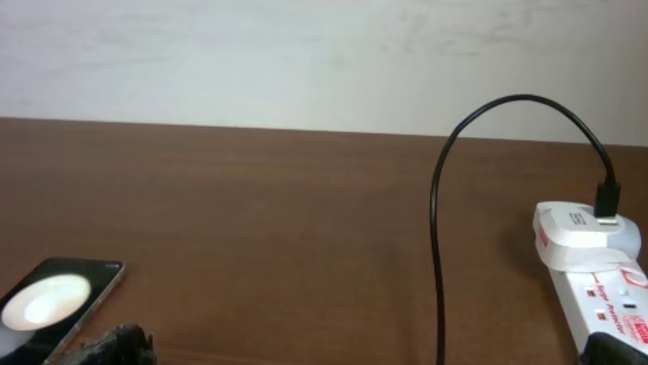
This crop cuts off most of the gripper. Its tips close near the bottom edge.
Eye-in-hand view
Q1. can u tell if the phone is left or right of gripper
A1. left

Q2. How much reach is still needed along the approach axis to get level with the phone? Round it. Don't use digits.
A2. seventeen centimetres

